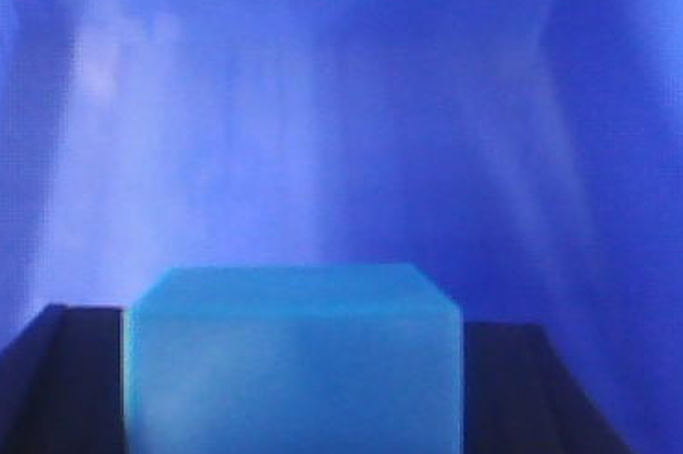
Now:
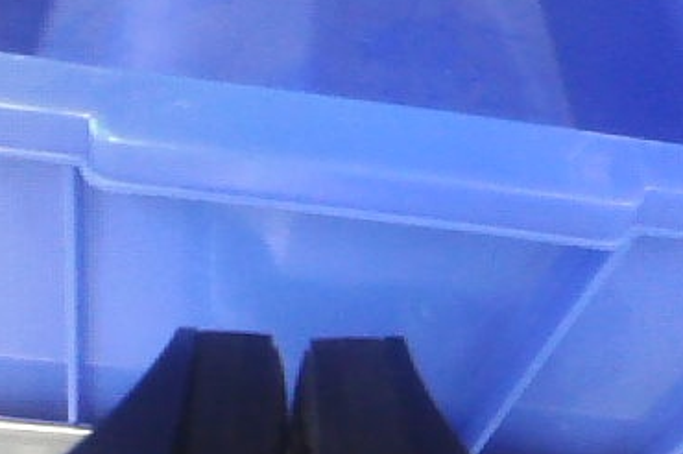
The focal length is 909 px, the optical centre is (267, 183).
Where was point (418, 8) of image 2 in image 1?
[452, 266]
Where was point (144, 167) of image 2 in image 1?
out of view
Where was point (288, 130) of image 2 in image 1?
out of view
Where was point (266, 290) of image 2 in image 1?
out of view
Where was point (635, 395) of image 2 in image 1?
out of view
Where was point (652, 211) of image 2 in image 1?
out of view
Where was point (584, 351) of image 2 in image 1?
out of view
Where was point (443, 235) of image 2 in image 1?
out of view
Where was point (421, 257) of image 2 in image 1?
out of view
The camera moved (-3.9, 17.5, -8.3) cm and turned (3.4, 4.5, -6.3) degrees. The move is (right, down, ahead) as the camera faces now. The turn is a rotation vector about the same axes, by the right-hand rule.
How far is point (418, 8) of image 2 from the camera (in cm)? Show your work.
Same point in image 1: (452, 266)
Lens distortion: small
Without the rotation = (452, 266) rotated by (-3.4, -4.5, 6.3) degrees = (367, 335)
Shift in y = 335 - 8 = 327 px
Pixels from centre = 335 - 183 = 152 px
Depth = (focal length * move down - pixels from centre * move ahead) / shift = (909 * 17.5 - 152 * (-8.3)) / 327 = (15907.5 - (-1261.6)) / 327 = 17169.1 / 327 = 52.5 cm
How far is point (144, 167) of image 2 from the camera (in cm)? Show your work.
Same point in image 1: out of view, so can't triangulate
Depth by eye ≈ 19.4 cm
